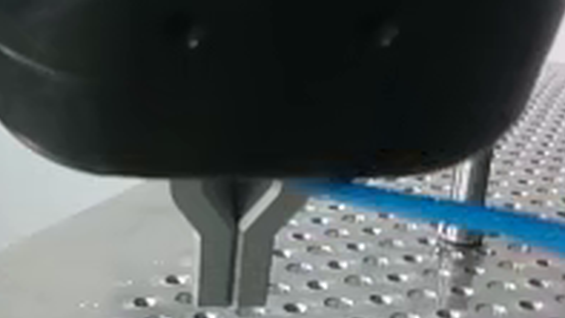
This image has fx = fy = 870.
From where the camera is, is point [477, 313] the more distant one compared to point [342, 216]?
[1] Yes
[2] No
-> 2
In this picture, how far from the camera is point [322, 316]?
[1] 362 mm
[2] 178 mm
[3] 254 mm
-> 3
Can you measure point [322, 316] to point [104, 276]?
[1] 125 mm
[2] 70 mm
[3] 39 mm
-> 2
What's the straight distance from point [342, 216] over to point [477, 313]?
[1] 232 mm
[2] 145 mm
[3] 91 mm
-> 3
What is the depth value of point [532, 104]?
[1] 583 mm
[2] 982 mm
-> 1
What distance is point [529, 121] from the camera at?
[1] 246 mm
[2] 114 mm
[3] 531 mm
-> 3
